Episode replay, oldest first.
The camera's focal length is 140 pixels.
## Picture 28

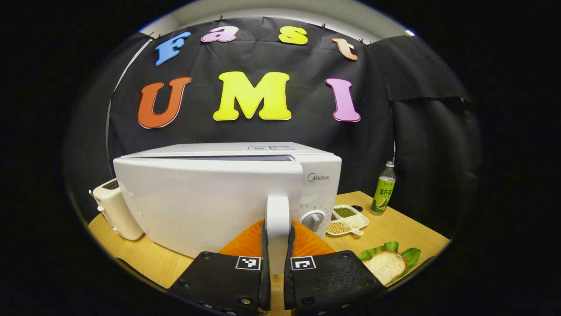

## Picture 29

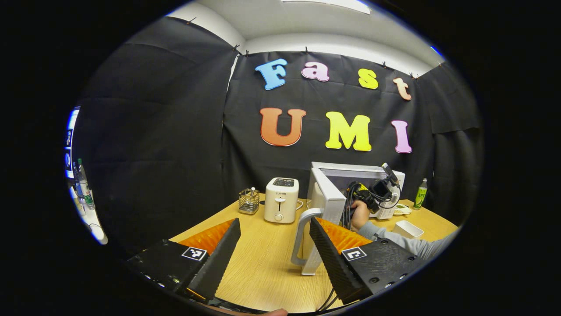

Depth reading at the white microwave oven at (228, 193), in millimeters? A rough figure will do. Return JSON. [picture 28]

{"estimate_mm": 139}

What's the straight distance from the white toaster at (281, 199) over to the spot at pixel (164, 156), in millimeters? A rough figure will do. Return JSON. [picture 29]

{"estimate_mm": 648}

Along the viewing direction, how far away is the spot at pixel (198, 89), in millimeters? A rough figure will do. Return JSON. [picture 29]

{"estimate_mm": 664}

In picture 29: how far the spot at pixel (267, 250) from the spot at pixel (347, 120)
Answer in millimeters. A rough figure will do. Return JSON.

{"estimate_mm": 947}

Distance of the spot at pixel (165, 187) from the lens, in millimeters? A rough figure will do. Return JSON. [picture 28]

{"estimate_mm": 128}

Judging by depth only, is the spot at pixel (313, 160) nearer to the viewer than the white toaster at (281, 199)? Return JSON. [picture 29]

{"estimate": false}

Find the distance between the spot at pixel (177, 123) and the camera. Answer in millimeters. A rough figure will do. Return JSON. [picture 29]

{"estimate_mm": 605}

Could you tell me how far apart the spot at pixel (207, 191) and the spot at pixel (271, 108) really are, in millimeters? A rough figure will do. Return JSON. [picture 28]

{"estimate_mm": 522}

